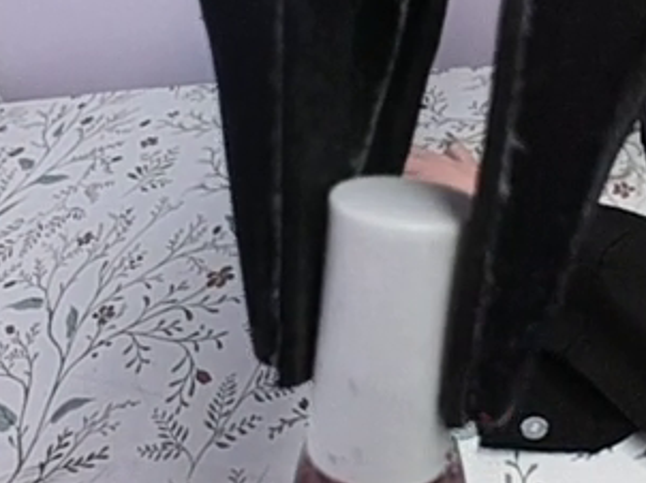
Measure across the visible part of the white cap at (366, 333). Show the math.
Physical span ≈ 1.2 cm
Edges: (320, 329), (443, 341)
Span in pixels = √((443 - 320)² + (341 - 329)²) = 124 px
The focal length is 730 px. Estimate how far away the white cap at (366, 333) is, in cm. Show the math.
Depth = focal length × physical span / span in pixels = 730 × 1.2 / 124 = 7.1 cm
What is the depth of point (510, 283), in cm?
6.3
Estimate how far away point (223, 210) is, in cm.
48.7
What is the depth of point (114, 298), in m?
0.43
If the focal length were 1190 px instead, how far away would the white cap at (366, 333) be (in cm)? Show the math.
Depth = focal length × physical span / span in pixels = 1190 × 1.2 / 124 = 11.5 cm
